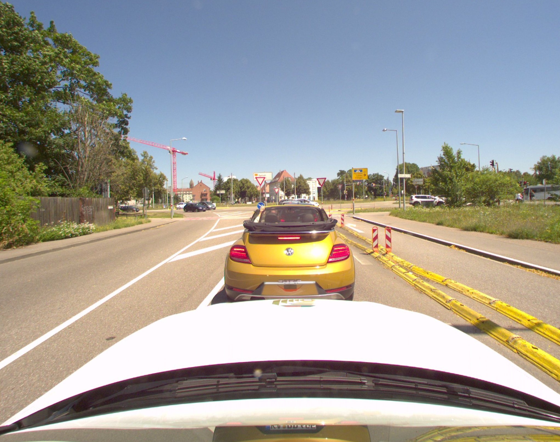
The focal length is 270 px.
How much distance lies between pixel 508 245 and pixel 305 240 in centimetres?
722

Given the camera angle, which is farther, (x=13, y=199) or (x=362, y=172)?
(x=362, y=172)

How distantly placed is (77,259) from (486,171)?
1157 inches

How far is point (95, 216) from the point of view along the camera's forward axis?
17.0 m

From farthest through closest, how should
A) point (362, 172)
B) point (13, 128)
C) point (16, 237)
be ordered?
1. point (362, 172)
2. point (13, 128)
3. point (16, 237)

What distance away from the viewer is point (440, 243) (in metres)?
8.75

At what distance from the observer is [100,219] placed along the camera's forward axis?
57.3ft

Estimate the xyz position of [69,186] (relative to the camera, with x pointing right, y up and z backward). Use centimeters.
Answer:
(-1328, 222, -1740)

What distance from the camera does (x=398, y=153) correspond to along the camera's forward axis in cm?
3134

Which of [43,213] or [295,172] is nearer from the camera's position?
[43,213]

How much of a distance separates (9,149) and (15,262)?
26.3ft

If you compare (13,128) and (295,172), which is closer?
(13,128)

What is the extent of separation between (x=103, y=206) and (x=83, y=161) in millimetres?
3162

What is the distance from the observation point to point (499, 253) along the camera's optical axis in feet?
21.4

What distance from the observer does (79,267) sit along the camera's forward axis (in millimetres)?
7134

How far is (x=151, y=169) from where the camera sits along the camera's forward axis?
1466 inches

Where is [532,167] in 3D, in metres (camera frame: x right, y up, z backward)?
(71.04, 14.89, -70.81)

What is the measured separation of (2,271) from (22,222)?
4718 millimetres

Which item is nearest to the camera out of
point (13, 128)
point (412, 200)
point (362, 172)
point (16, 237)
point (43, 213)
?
point (16, 237)

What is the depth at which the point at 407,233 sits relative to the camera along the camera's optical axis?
37.3 ft

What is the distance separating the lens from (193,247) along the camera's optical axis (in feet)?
31.0

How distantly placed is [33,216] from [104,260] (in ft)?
25.5

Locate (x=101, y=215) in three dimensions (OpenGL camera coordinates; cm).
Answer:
(-1136, 44, -1755)
